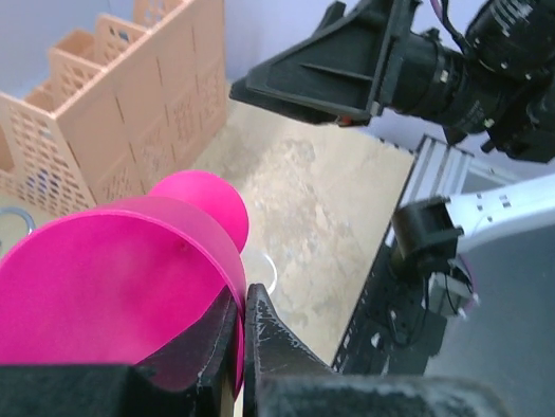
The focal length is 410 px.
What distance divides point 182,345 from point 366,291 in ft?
1.799

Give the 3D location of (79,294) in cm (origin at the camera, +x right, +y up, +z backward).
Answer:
(-7.6, -3.3, -15.3)

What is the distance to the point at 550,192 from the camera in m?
0.488

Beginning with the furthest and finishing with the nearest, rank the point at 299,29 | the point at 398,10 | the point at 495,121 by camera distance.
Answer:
the point at 299,29 > the point at 495,121 > the point at 398,10

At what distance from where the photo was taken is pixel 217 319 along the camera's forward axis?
10.5 centimetres

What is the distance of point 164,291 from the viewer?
0.184m

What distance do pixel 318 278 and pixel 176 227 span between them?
511 millimetres

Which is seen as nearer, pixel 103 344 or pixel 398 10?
pixel 103 344

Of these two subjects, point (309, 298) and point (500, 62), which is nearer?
point (500, 62)

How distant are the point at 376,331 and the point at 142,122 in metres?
0.424

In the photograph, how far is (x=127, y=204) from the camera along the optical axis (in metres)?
0.130

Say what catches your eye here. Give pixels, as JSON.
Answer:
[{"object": "pink wine glass", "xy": [93, 284]}]

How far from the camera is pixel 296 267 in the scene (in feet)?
2.050

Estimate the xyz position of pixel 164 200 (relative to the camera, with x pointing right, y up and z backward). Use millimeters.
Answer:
(-40, 3, -146)

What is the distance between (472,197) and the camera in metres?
0.512

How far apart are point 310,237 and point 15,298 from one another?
0.545 meters

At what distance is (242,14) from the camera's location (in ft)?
2.568

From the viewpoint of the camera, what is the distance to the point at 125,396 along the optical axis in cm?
3.3
